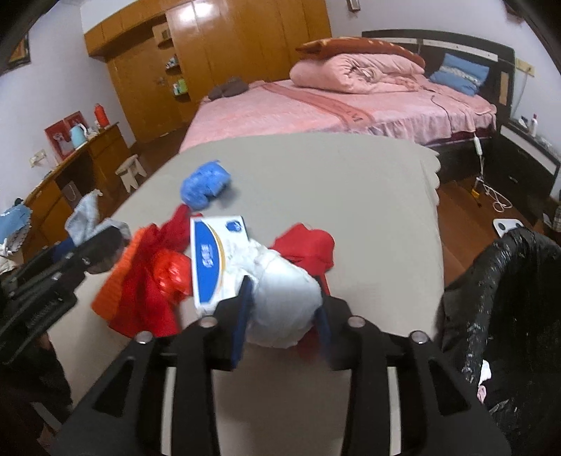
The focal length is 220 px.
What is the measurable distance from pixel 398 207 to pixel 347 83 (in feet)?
3.01

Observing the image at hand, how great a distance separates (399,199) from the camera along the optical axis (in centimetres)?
24.0

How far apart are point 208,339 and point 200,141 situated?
0.77m

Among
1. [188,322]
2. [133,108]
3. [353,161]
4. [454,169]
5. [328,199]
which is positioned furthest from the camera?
[133,108]

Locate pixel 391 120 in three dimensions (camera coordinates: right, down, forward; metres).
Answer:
(0.424, -0.423, 0.674)

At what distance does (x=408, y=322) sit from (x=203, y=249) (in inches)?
7.22

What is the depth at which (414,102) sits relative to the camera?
0.75 m

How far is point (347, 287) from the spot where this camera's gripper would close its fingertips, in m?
0.07

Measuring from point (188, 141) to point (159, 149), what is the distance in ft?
7.53

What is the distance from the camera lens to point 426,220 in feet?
0.69

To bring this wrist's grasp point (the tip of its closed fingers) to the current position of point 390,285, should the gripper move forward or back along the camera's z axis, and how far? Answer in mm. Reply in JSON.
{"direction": "forward", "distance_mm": 37}

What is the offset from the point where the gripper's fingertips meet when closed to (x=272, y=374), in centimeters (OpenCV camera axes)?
(-0.7, 7.1, 0.4)

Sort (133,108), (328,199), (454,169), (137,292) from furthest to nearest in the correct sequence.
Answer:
(133,108) > (454,169) > (328,199) > (137,292)

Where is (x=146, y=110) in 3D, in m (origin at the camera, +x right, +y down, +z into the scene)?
(-2.257, -1.996, 2.658)

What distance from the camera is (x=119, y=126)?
251.7 cm

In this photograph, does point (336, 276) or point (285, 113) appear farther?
point (285, 113)

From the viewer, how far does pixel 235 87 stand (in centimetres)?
147.5

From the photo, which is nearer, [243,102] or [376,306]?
[376,306]

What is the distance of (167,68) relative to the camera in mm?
2137

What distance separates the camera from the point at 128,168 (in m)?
1.56

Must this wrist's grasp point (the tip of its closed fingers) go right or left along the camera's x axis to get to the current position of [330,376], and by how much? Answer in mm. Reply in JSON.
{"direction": "right", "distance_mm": 34}

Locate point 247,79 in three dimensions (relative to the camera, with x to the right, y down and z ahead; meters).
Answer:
(-0.482, -2.143, 2.497)

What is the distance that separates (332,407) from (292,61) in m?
3.49

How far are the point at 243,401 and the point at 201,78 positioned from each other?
3.31m

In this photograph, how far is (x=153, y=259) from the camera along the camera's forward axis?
0.18 metres

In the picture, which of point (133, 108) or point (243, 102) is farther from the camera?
point (133, 108)

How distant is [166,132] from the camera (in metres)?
3.03
